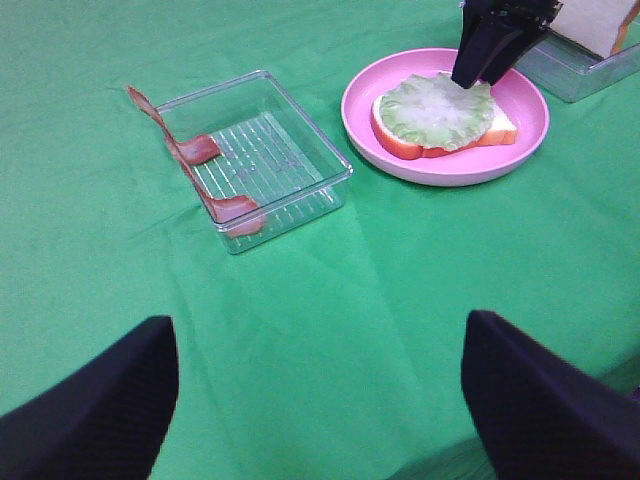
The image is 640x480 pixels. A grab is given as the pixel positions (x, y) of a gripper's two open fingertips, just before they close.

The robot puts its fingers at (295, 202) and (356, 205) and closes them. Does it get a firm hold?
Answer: No

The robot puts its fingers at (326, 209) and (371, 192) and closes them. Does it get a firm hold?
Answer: No

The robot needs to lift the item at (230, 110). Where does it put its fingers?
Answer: [[176, 190], [204, 179]]

